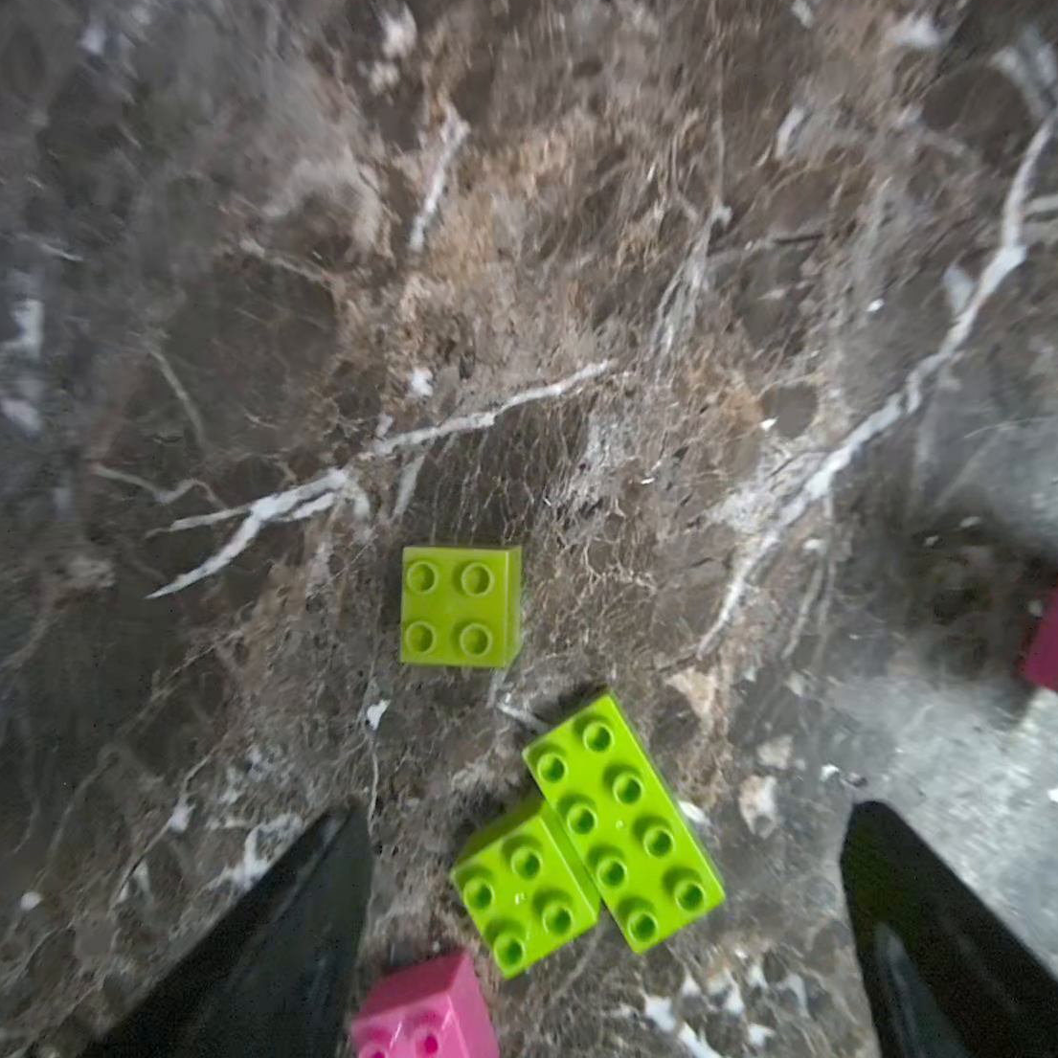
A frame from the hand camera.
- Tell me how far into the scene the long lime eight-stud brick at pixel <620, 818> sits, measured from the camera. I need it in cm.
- It's 18.9 centimeters away.
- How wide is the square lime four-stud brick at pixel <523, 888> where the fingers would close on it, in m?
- It measures about 0.030 meters.
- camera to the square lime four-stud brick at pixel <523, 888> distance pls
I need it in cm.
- It's about 18.2 centimeters away.
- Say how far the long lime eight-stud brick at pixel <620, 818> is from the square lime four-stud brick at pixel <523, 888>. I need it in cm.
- About 3.2 centimeters, straight-line.
